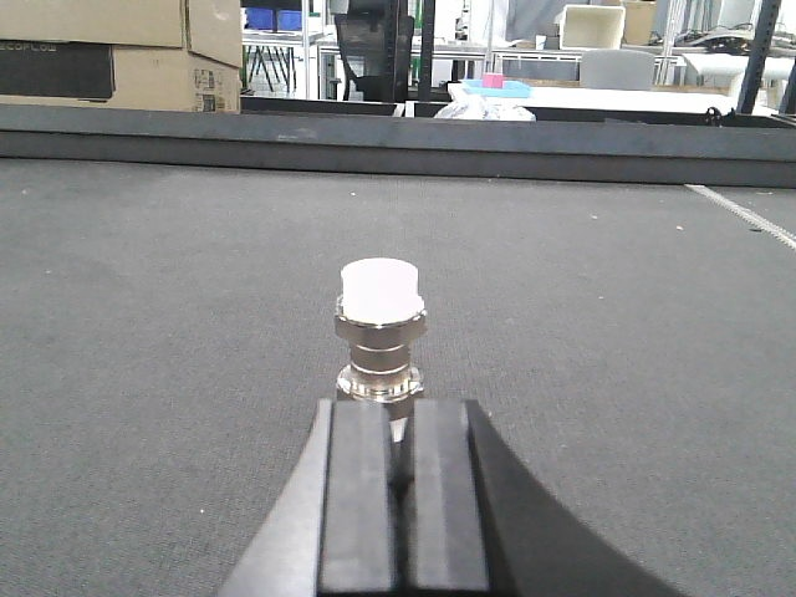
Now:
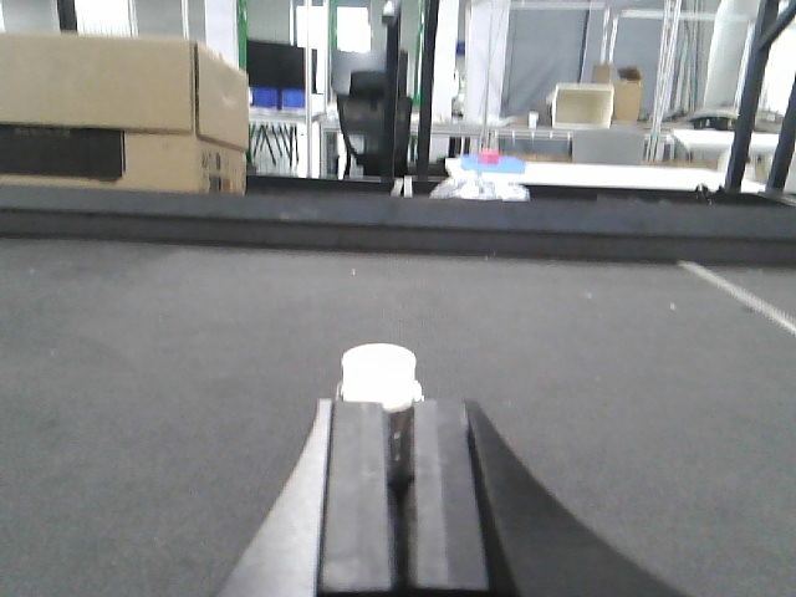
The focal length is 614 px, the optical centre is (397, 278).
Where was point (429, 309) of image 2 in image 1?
[431, 230]
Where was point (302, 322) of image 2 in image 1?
[302, 243]
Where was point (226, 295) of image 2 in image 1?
[224, 216]
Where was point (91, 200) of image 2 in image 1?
[82, 120]
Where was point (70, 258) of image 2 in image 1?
[63, 179]
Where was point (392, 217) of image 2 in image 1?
[393, 138]
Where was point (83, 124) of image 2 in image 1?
[70, 39]
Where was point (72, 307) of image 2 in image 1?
[67, 228]
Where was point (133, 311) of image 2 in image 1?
[129, 232]
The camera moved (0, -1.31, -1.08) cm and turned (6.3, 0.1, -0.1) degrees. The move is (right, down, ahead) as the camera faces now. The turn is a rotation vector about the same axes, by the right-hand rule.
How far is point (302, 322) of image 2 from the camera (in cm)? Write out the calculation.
Match in image 1: (302, 243)
Lens distortion: small
With the camera's turn undone = (302, 243) rotated by (-6.3, -0.1, 0.1) degrees = (301, 310)
Shift in y = 310 - 322 = -12 px
Pixels from centre = 310 - 278 = 32 px
Depth = (focal length * move down - pixels from centre * move ahead) / shift = (614 * (-1.31) - 32 * (-1.08)) / (-12) = (-804.34 - (-34.56)) / (-12) = -769.78 / (-12) = 64.1 cm
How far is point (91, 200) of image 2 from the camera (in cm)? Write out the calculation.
Match in image 1: (82, 120)
Lens distortion: small
With the camera's turn undone = (82, 120) rotated by (-6.3, -0.1, 0.1) degrees = (88, 190)
Shift in y = 190 - 200 = -10 px
Pixels from centre = 190 - 278 = -88 px
Depth = (focal length * move down - pixels from centre * move ahead) / shift = (614 * (-1.31) - (-88) * (-1.08)) / (-10) = (-804.34 - 95.04) / (-10) = -899.38 / (-10) = 89.9 cm
